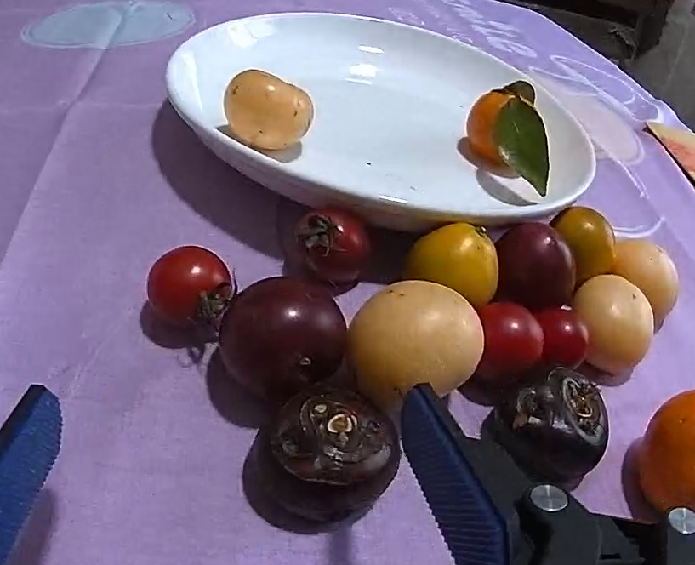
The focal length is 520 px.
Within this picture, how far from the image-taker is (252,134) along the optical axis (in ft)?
0.79

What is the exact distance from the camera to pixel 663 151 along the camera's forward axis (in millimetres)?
418

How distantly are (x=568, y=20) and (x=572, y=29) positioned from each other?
0.03m

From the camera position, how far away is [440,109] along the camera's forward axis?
345 mm

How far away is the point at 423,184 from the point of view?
0.27 metres

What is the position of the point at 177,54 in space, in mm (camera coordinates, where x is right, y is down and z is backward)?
(-94, -132, -270)

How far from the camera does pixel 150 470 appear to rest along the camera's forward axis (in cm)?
14.4

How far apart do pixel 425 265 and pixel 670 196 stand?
0.943ft

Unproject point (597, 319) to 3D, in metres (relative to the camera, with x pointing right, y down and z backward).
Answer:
(0.106, 0.016, -0.202)

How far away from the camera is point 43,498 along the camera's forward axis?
0.13 meters

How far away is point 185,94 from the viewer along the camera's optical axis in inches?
9.77

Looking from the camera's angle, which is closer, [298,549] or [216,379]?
[298,549]

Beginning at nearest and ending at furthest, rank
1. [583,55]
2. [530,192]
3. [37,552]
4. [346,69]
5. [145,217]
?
[37,552]
[145,217]
[530,192]
[346,69]
[583,55]

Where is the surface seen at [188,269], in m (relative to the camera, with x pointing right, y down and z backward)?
(-0.053, -0.004, -0.169)

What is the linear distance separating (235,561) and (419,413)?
0.07 meters

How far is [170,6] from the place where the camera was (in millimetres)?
455

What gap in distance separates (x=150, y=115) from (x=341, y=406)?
0.23 m

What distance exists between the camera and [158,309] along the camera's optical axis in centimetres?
17.0

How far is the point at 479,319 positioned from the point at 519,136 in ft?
0.41

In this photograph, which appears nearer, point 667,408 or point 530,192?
point 667,408

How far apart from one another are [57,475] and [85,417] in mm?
23

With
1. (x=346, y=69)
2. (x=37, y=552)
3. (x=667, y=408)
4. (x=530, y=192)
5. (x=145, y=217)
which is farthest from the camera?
(x=346, y=69)

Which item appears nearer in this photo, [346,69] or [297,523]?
[297,523]
